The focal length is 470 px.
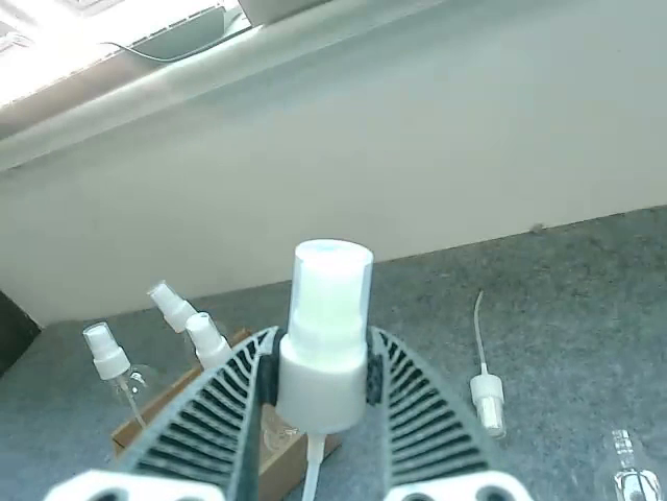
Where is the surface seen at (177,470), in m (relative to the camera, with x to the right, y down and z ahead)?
(-0.028, 0.037, 0.079)

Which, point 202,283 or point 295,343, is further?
point 202,283

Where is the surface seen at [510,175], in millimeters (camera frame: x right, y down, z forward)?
(153, -70, 437)

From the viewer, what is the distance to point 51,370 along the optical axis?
633 mm

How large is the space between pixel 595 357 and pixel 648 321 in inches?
1.93

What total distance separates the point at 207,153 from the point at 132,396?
9.34 inches

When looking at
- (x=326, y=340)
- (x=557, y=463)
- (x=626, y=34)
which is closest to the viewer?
(x=326, y=340)

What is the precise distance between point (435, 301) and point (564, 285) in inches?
4.44

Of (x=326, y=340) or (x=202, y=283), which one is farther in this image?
(x=202, y=283)

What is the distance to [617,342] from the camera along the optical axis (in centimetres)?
34.5

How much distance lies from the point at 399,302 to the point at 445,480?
393 mm

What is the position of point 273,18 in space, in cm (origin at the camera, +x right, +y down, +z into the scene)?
(-5.4, -17.6, 35.8)

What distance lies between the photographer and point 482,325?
40.5 cm

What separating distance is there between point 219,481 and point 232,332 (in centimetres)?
47.4

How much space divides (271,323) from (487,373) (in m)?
0.25

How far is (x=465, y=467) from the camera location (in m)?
0.08

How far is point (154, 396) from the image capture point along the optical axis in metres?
0.40

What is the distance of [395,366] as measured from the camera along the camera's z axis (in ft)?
0.36

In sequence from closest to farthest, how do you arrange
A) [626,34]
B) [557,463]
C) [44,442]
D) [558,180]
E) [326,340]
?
[326,340] < [557,463] < [626,34] < [558,180] < [44,442]

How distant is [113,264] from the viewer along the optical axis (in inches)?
23.96

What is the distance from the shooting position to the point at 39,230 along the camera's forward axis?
59.1 centimetres

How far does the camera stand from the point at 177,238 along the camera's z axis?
560 millimetres

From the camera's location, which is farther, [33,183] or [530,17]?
[33,183]
